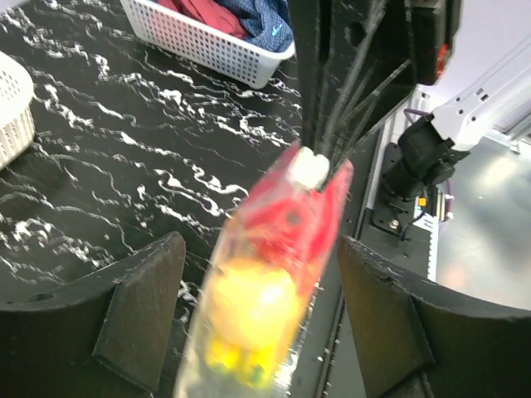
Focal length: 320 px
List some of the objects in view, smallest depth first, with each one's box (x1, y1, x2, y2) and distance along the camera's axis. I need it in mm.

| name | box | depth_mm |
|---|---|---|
| white plastic basket | [0, 51, 35, 168] | 423 |
| white plastic basket | [120, 0, 295, 89] | 571 |
| blue cloth | [217, 0, 294, 52] | 588 |

